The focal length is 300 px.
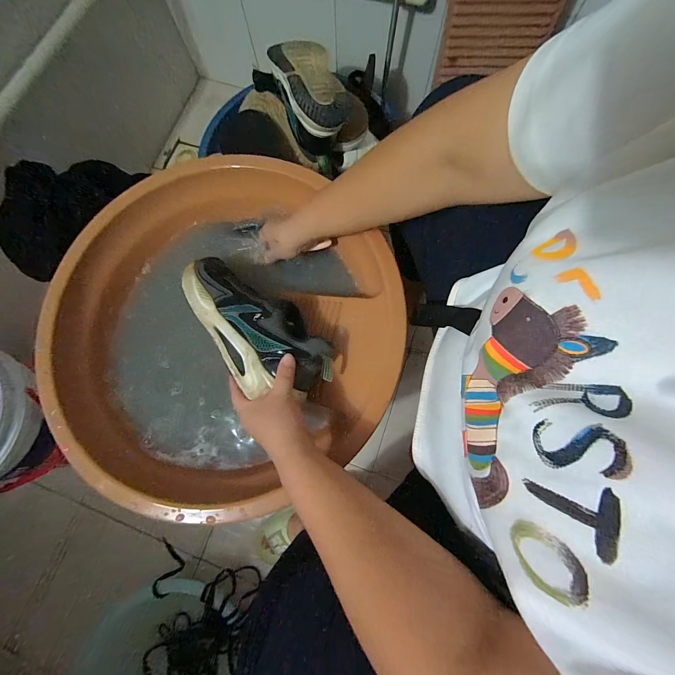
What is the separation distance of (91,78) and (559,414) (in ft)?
4.632

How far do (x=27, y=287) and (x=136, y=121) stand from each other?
0.835 m

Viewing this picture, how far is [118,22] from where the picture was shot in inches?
32.97

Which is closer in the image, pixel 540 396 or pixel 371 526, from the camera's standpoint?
pixel 540 396

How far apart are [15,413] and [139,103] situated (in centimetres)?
104.5

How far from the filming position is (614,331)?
0.510 ft

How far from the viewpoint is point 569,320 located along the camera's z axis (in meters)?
0.169

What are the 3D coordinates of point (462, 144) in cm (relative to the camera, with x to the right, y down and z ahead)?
(10.8, -16.6, 26.2)

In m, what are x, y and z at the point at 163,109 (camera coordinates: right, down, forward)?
(-0.611, -0.799, 1.062)

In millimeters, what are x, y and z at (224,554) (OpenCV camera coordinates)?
(-256, 493, 688)

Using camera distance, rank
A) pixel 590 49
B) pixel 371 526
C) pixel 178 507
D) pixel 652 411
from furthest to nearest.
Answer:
pixel 178 507 → pixel 371 526 → pixel 590 49 → pixel 652 411

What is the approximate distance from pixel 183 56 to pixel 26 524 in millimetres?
1337

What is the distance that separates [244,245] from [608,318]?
477 mm

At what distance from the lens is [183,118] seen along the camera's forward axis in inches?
43.64

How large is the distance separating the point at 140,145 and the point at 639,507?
4.972ft

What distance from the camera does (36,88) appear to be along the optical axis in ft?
2.890

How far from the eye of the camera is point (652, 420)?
13.9cm

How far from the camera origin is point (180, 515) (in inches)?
14.07

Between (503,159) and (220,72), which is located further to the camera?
(220,72)

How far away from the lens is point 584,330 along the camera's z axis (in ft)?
0.541

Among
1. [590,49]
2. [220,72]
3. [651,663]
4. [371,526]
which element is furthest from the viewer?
[220,72]

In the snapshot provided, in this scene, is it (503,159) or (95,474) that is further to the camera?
(95,474)

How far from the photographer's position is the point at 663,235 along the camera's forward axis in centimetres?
14.2
